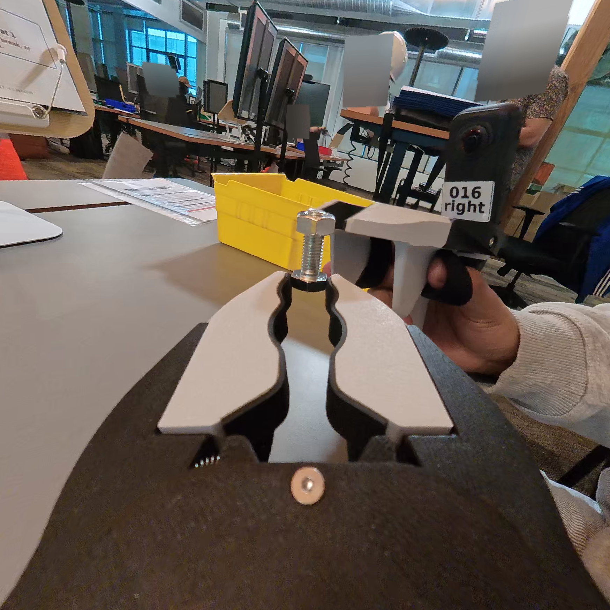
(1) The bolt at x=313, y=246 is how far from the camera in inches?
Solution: 4.7
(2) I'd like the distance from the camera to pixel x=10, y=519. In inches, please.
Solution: 5.3
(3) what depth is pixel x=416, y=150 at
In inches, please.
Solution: 85.2
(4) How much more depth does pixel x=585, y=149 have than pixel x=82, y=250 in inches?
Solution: 163.2
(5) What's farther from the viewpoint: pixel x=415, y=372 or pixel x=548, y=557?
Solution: pixel x=415, y=372
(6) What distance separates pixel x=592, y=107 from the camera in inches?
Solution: 169.2
